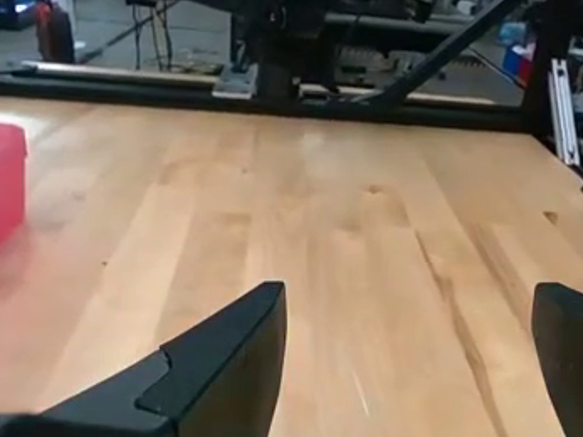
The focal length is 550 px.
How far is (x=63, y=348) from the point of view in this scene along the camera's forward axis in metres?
0.321

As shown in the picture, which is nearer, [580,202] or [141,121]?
[580,202]

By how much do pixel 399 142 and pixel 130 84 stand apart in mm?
384

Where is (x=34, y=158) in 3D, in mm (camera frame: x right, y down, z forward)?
(-250, -59, 572)

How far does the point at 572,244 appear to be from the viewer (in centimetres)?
44.5

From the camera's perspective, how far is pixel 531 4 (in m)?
0.727

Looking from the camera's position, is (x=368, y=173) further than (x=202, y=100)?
No

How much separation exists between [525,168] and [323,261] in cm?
33.7

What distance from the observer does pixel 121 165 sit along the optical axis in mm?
572

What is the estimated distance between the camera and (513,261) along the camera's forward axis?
1.355 feet

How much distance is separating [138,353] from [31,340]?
6.2cm

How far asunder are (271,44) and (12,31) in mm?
3983

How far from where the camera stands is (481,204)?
0.517m

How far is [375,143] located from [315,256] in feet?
0.958

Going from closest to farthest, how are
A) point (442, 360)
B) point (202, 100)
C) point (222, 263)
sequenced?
point (442, 360)
point (222, 263)
point (202, 100)

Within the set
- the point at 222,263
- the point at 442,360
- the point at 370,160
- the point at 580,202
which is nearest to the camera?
the point at 442,360

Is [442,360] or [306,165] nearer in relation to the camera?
[442,360]

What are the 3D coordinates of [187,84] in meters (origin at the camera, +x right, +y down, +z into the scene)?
(-0.145, -0.190, 0.801)

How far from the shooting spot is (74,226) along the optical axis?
0.457m

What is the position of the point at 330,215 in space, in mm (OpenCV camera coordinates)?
(36, -2, 486)

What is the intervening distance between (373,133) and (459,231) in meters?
0.277

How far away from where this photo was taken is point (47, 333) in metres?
0.333

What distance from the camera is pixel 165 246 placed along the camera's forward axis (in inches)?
16.98
